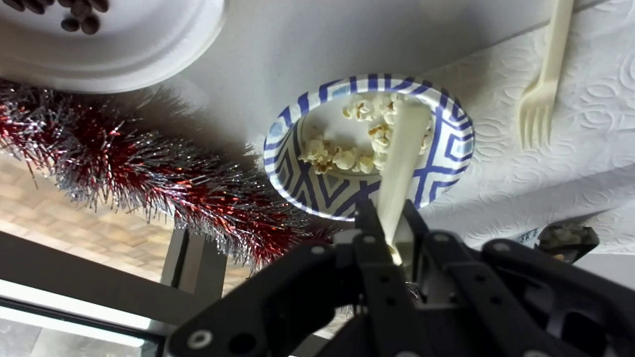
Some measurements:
Between the spot at (463,331) and the bowl at (447,158), how much farther out is the latter? No need to be exact.
~175 millimeters
camera to the spot at (448,324) distance pls
No need to be exact.
~89 millimeters
From the camera, how far is the spot at (375,164)? No need to be exact.
~293 millimeters
What's the distance to the spot at (55,51) from the camera position? No need to be exact.
~223 millimeters
Distance of the spot at (212,289) from camera < 230 millimeters? Return a boolean.
false
